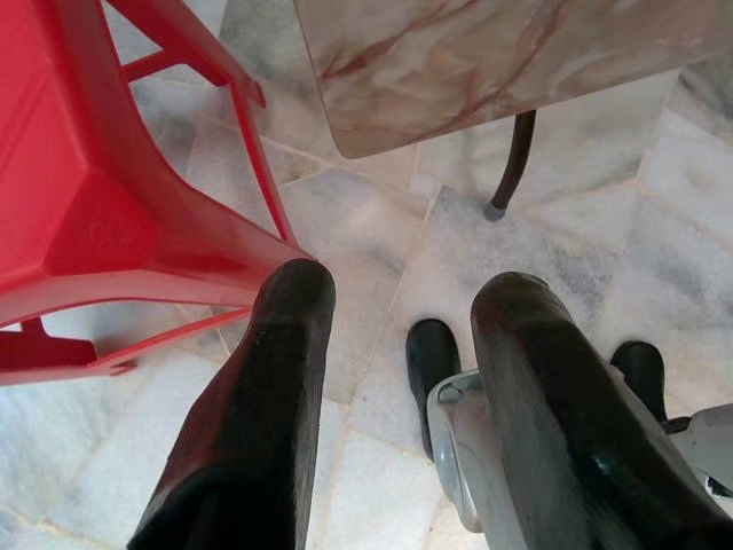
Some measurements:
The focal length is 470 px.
**Question:** From the camera's point of view, is the spot at pixel (404, 466) or the spot at pixel (550, 79) farther away?
**Answer:** the spot at pixel (404, 466)

**Question:** Given the spot at pixel (408, 477) and the spot at pixel (159, 343), return the one farther from the camera.
**Answer:** the spot at pixel (408, 477)

**Question:** How far does the spot at pixel (188, 61) sit from the spot at pixel (376, 447)?
**Answer:** 53.9 cm

**Question:** Please determine how far apart the spot at pixel (550, 79) and the spot at pixel (226, 39) are.
**Answer:** 52.0 cm

**Question:** distance from camera to the spot at pixel (226, 39)?
**Answer:** 67.9 cm

**Question:** What depth does the camera see the spot at pixel (376, 447) at?
**Answer:** 64.7 cm

**Question:** Could you tell me how far apart the spot at pixel (408, 477) and the spot at pixel (159, 343) really are?
**Answer:** 37.6 cm

